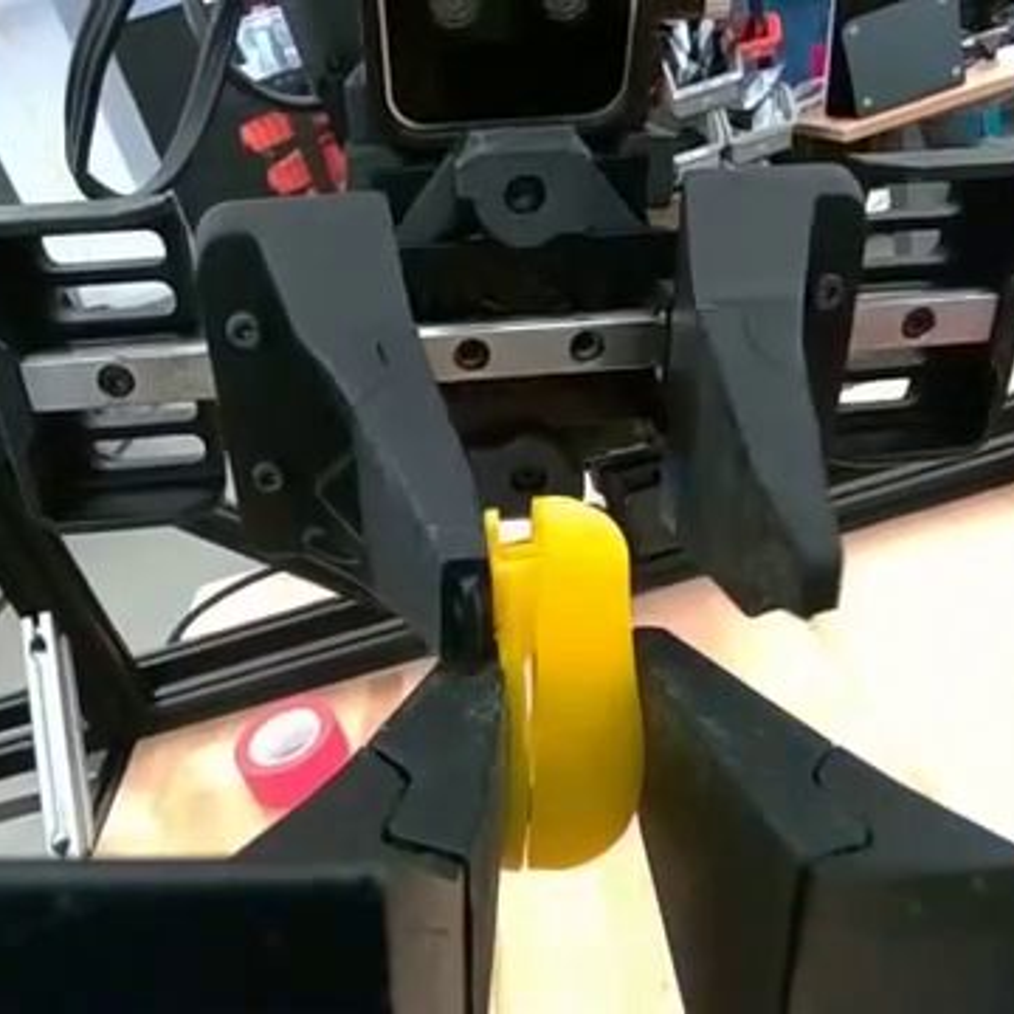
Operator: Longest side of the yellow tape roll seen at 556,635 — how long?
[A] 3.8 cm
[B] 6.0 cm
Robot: [A] 3.8 cm
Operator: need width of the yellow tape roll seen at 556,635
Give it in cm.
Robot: 1.3 cm
